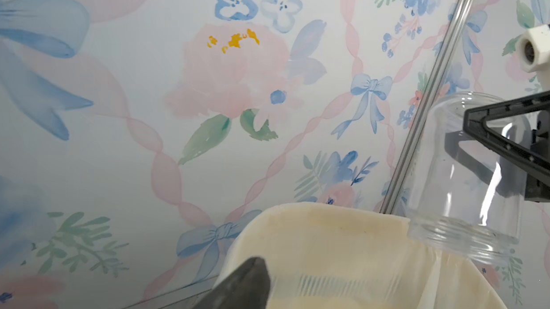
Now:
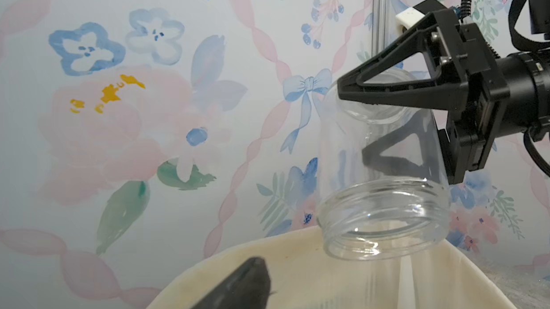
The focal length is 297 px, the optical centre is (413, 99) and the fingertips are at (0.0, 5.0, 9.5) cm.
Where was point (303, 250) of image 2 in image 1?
[355, 229]
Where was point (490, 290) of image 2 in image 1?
out of view
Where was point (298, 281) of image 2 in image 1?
[342, 254]
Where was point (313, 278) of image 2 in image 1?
[353, 256]
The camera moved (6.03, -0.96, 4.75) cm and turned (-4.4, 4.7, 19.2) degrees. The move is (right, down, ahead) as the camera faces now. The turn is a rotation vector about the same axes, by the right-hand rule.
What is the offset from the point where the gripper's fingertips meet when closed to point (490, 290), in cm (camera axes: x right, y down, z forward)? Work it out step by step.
Same point in image 1: out of view, so can't triangulate
Depth by eye ≈ 24.2 cm
Right of the camera ≈ 6.3 cm
Down from the camera ≈ 14.5 cm
From the fingertips = (right, down, depth) − fingertips = (6.3, 14.5, 24.2) − (0.0, 5.0, 9.5) = (6.3, 9.5, 14.7) cm
If I closed now, would that point be between the fingertips? no
